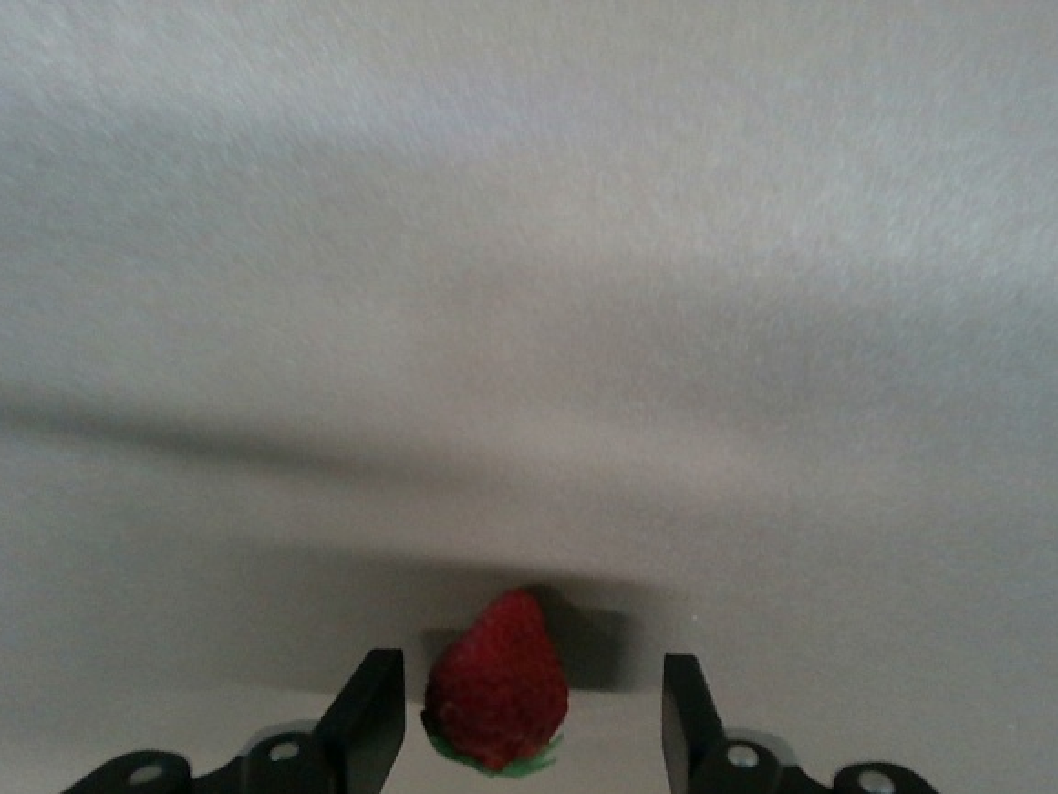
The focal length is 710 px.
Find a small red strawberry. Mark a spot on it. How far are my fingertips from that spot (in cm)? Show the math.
Where the fingertips would meet: at (532, 713), depth ≈ 16.4 cm
Small red strawberry: at (495, 694), depth ≈ 14.0 cm
Forward = object depth − fingertip depth = 14.0 − 16.4 = -2.4 cm
Right of the fingertips ≈ -0.6 cm
Down from the fingertips ≈ -1.3 cm
Straight-line distance = √(forward² + right² + down²) = √((-2.4)² + (-0.6)² + (-1.3)²) = 2.8 cm
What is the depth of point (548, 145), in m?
0.132
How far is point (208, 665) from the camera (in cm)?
16.3
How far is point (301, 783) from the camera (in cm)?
10.4
